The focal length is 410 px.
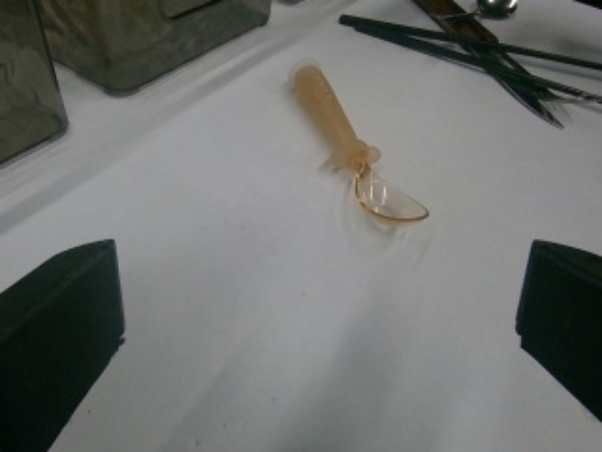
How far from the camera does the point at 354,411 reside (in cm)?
13.7

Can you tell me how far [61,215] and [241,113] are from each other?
11.0 cm

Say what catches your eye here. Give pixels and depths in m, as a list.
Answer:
- spoon (360,157): 0.212 m

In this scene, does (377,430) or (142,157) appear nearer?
(377,430)

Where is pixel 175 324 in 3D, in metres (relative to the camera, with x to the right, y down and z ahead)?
(-0.045, 0.035, 0.144)

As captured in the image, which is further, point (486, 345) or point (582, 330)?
point (486, 345)

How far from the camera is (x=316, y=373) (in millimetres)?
143

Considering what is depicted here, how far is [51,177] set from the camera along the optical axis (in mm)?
175

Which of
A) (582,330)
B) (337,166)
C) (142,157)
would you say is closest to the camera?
(582,330)

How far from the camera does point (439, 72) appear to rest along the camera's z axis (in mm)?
306

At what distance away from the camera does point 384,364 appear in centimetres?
15.0

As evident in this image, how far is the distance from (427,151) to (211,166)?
12.5cm

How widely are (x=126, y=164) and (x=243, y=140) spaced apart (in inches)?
2.37

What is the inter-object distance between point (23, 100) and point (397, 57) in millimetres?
248

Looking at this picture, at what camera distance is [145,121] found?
210mm

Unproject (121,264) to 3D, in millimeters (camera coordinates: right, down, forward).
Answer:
(-70, 15, 155)

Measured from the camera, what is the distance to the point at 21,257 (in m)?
0.148

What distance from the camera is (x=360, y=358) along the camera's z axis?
15.0 centimetres
